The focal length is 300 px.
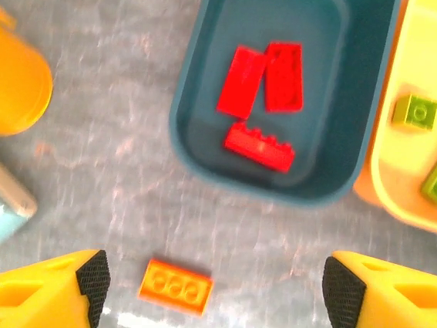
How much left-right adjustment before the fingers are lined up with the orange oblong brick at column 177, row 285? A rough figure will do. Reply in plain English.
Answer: 36 mm left, more or less.
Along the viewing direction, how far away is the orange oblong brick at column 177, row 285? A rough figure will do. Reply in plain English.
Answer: It's about 282 mm away.
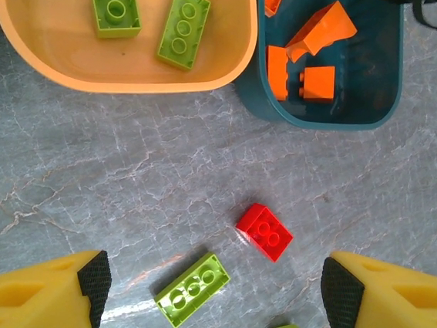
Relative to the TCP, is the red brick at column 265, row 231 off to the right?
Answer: Yes.
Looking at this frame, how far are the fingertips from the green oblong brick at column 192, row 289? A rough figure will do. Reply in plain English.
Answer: Roughly 198 mm.
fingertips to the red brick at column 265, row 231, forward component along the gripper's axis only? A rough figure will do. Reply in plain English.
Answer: Still 155 mm.
